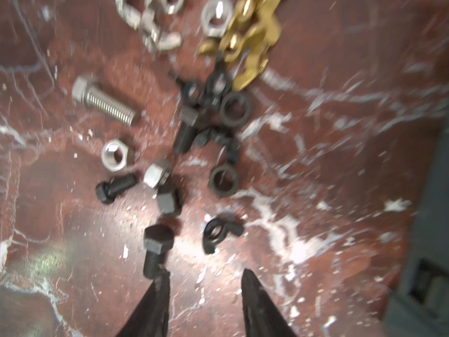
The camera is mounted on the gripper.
Suppose the image were accidentally flipped left-to-right. On which side of centre would the hex nut at <116, 155> then be, left or right? right
Is there more horizontal room between the hex nut at <116, 155> and the left edge of the photo than between it and the right edge? no
In photo terms, if a rope tied to the black hex-head steel screw at <108, 190> is pulled leftwards, does the black hex-head steel screw at <108, 190> move away from the centre or toward the centre? away from the centre
